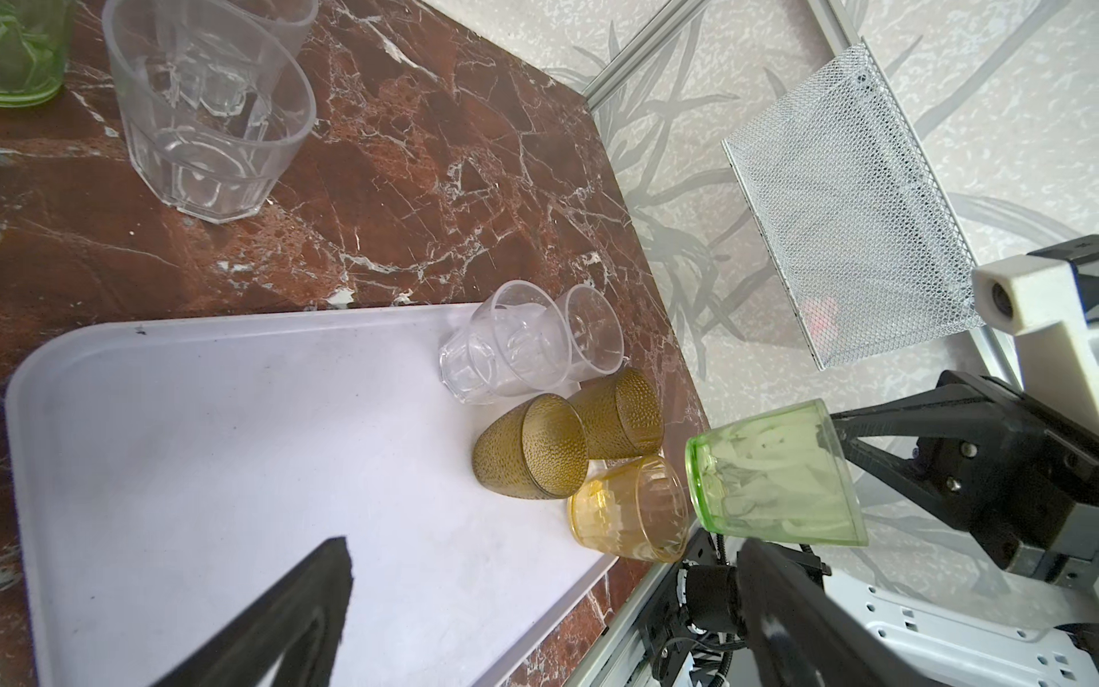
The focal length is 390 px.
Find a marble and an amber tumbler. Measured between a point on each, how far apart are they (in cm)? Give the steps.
Marble: pixel (448, 189), depth ≈ 41.4 cm
Amber tumbler: pixel (532, 449), depth ≈ 27.3 cm
Gap in the image plane ≈ 24.4 cm
Depth gap = 41.4 − 27.3 = 14.1 cm
Distance = √(gap in the image plane² + depth gap²) = √(24.4² + 14.1²) = 28.2 cm
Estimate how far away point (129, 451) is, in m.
0.192
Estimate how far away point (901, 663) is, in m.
0.060
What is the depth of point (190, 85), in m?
0.227
